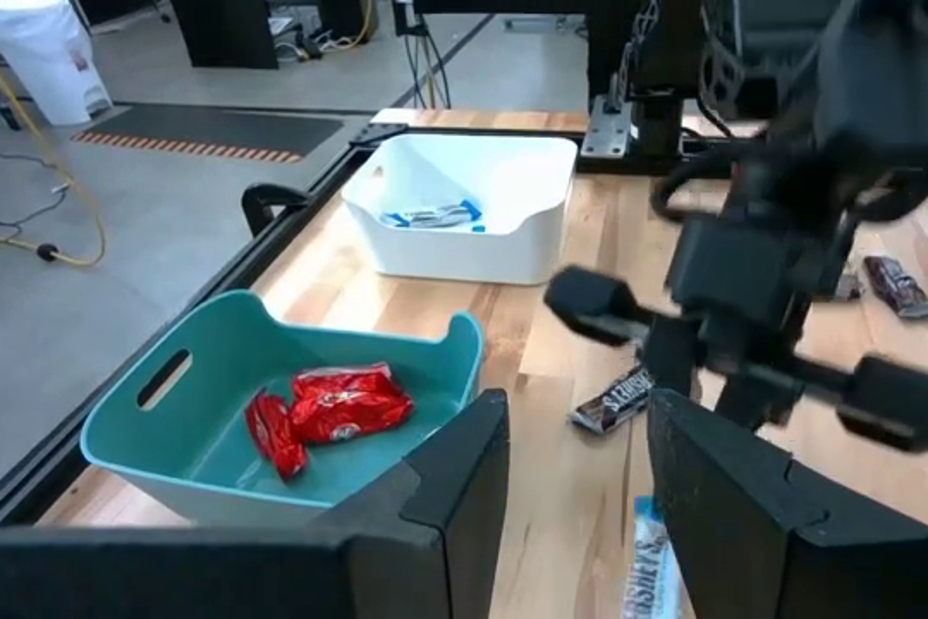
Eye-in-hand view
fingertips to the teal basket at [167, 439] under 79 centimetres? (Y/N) Y.
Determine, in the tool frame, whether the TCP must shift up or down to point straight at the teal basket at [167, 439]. Down.
